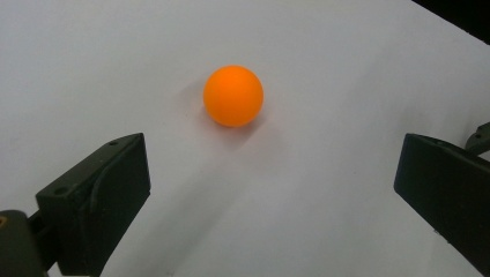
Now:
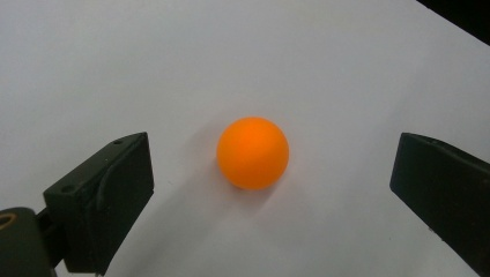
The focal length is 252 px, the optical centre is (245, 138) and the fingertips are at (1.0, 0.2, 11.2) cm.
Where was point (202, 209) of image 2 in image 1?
[192, 145]
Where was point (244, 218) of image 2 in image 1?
[228, 152]
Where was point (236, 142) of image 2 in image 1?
[219, 86]
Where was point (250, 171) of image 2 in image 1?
[230, 107]
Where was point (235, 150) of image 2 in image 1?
[217, 91]
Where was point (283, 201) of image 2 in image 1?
[262, 141]
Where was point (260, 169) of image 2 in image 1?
[239, 105]
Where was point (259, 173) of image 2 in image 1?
[238, 109]
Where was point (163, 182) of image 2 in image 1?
[159, 125]
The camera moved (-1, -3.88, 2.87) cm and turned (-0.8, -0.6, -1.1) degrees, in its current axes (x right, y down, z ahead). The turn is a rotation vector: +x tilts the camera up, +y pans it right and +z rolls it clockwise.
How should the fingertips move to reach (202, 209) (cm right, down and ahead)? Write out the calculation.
Same point in image 1: (192, 145)
Lens distortion: small
Corrected for the turn = (192, 145) rotated by (0.8, 0.6, 1.1) degrees = (195, 140)
Parallax in y = 140 - 209 = -69 px
Pixels from centre = 140 - 138 = 2 px
Depth = (focal length * move down - pixels from centre * move ahead) / parallax = (252 * (-3.88) - 2 * 2.87) / (-69) = (-977.76 - 5.74) / (-69) = -983.5 / (-69) = 14.3 cm
Right of the camera = (x - centre x) * depth / focal length = (202 - 245) * 14.3 / 252 = -2.4 cm
Down from the camera = (y - centre y) * depth / focal length = (209 - 138) * 14.3 / 252 = 4.0 cm
Offset = (right, down, depth) - fingertips = (-2.4, 4.0, 14.3) - (1.0, 0.2, 11.2) = (-3.4, 3.8, 3.1) cm
Would the fingertips close on that exact spot? no
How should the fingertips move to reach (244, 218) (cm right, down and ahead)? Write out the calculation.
Same point in image 1: (228, 152)
Lens distortion: small
Corrected for the turn = (228, 152) rotated by (0.8, 0.6, 1.1) degrees = (230, 148)
Parallax in y = 148 - 218 = -70 px
Pixels from centre = 148 - 138 = 10 px
Depth = (focal length * move down - pixels from centre * move ahead) / parallax = (252 * (-3.88) - 10 * 2.87) / (-70) = (-977.76 - 28.7) / (-70) = -1006.46 / (-70) = 14.4 cm
Right of the camera = (x - centre x) * depth / focal length = (244 - 245) * 14.4 / 252 = -0.1 cm
Down from the camera = (y - centre y) * depth / focal length = (218 - 138) * 14.4 / 252 = 4.6 cm
Offset = (right, down, depth) - fingertips = (-0.1, 4.6, 14.4) - (1.0, 0.2, 11.2) = (-1.1, 4.4, 3.2) cm
Would the fingertips close on that exact spot? no
